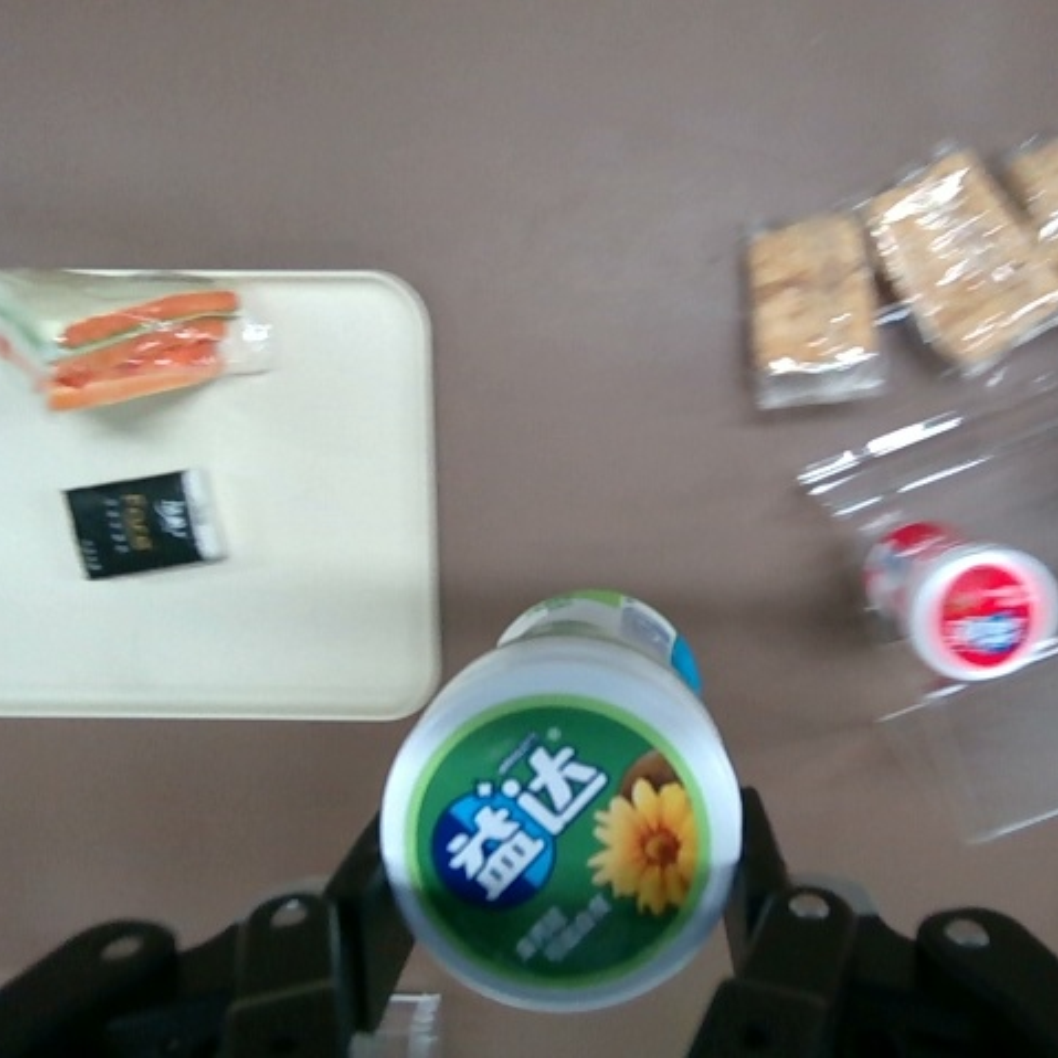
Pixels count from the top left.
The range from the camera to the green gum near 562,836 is 12.4 cm.
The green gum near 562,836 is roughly 5.3 cm across.
